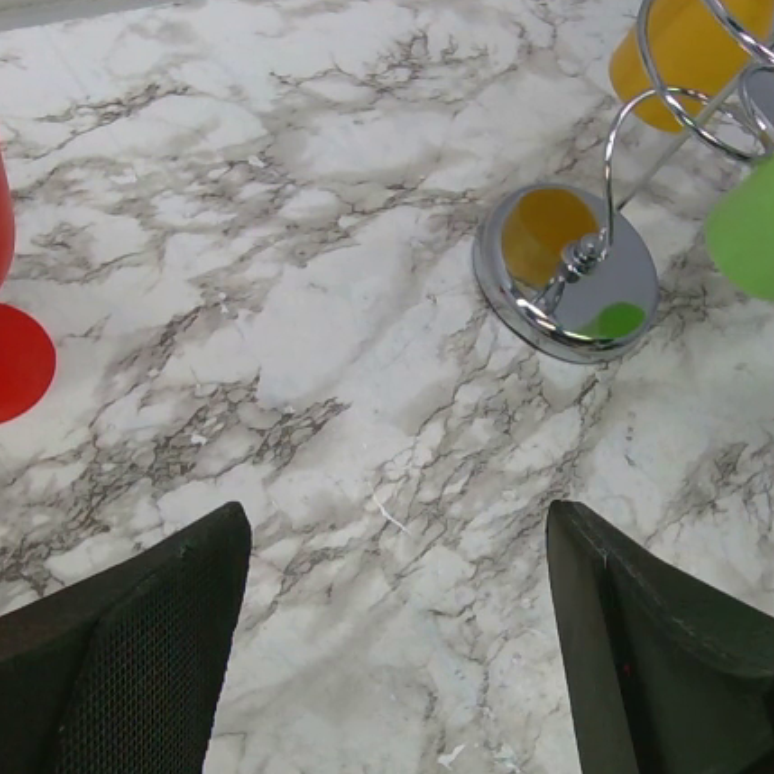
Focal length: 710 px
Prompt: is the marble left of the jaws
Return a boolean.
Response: true

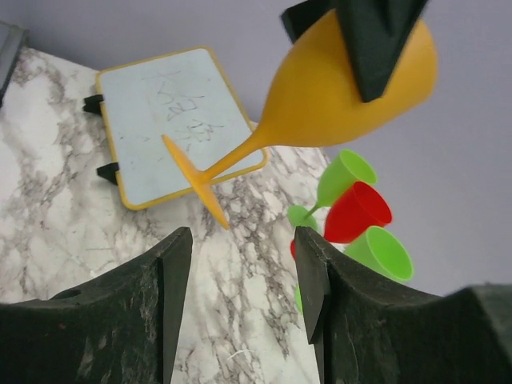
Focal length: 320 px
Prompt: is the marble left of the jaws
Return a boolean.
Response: true

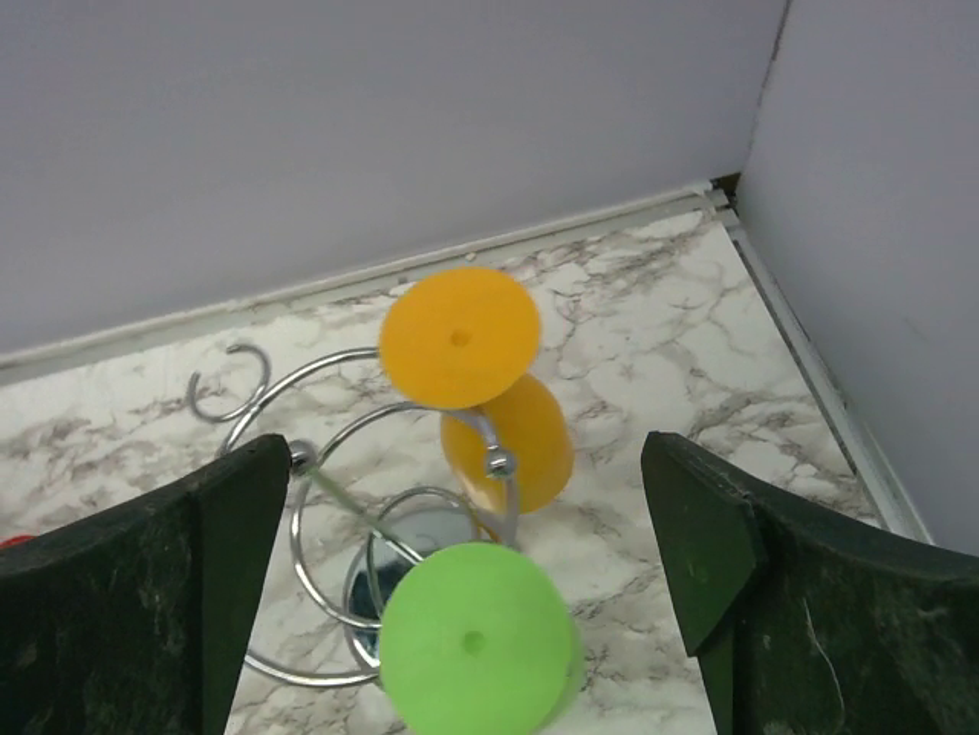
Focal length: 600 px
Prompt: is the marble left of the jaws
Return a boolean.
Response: false

